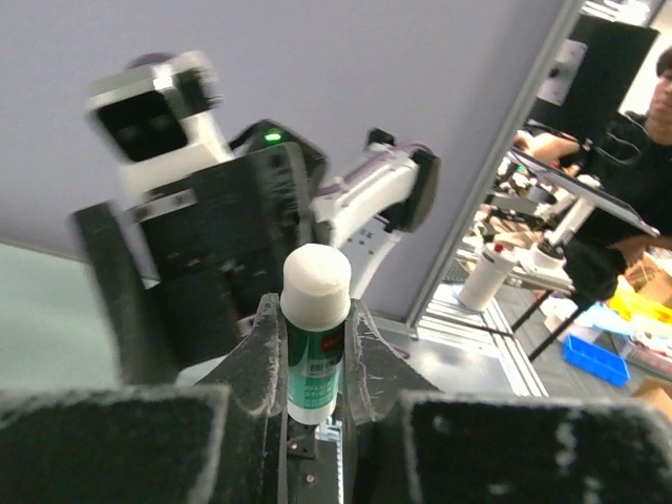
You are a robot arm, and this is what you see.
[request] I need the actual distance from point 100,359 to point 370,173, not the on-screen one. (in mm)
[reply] 508 mm
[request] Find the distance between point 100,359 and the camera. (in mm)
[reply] 683 mm
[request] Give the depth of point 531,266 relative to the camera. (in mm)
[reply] 1396 mm
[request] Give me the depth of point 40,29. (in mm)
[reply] 726 mm
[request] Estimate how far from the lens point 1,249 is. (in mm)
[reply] 822 mm
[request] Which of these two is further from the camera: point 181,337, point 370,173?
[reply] point 370,173
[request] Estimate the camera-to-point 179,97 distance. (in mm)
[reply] 229 mm
